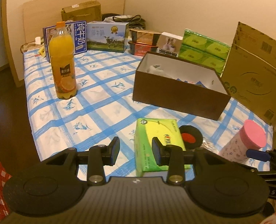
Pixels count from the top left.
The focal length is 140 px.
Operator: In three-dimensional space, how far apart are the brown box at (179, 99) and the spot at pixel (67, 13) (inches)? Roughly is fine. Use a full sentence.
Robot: The actual distance between the brown box at (179, 99) and the spot at pixel (67, 13) is close to 53 inches.
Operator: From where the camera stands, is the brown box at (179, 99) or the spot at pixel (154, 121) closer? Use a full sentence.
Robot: Measured from the camera, the closer of the brown box at (179, 99) and the spot at pixel (154, 121) is the spot at pixel (154, 121).
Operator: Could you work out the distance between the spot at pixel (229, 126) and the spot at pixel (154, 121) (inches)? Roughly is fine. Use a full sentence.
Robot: Between the spot at pixel (229, 126) and the spot at pixel (154, 121), the distance is 14 inches.
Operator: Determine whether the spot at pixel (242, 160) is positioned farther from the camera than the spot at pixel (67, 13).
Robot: No.
